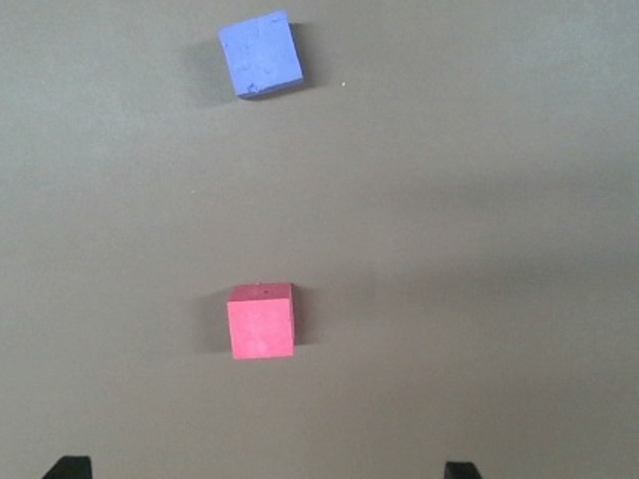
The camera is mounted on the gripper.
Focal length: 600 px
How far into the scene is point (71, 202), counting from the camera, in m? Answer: 0.603 m
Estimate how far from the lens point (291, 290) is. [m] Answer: 0.622 m
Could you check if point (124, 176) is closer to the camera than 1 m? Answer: yes
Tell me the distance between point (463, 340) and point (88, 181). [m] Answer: 0.427 m
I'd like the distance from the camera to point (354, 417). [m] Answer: 0.651 m
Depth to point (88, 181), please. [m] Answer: 0.600 m
